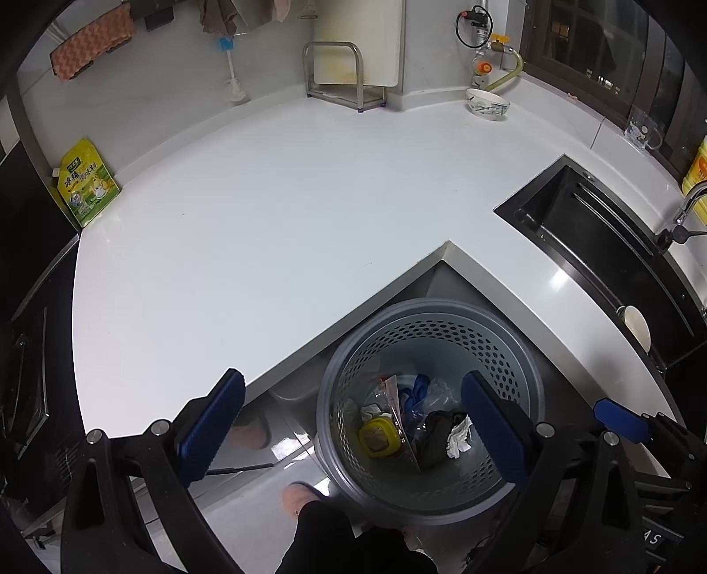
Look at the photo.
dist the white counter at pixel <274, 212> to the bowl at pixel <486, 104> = 22.0 inches.
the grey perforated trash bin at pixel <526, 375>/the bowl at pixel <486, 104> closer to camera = The grey perforated trash bin.
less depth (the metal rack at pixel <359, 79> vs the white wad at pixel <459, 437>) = The white wad.
